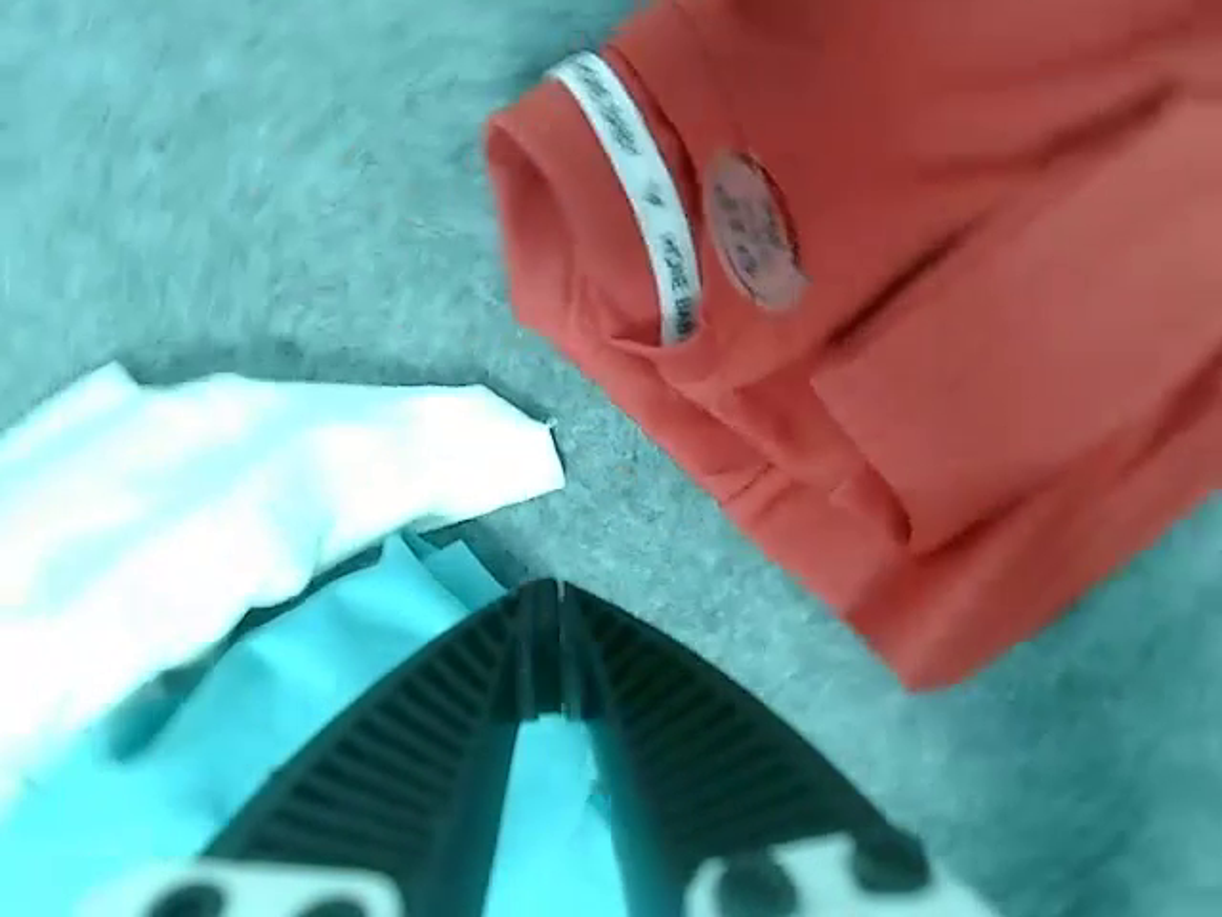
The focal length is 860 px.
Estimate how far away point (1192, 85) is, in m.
0.19
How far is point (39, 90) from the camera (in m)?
0.24
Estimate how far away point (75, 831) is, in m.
0.20
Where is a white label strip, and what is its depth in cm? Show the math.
Position in the image: (617, 123)
Opposite edges: (581, 54), (694, 326)
Size in the image = √((694 - 581)² + (326 - 54)²) = 295 px
True size ≈ 6.6 cm
Distance = focal length × true size / size in the image = 860 × 6.6 / 295 = 19.2 cm
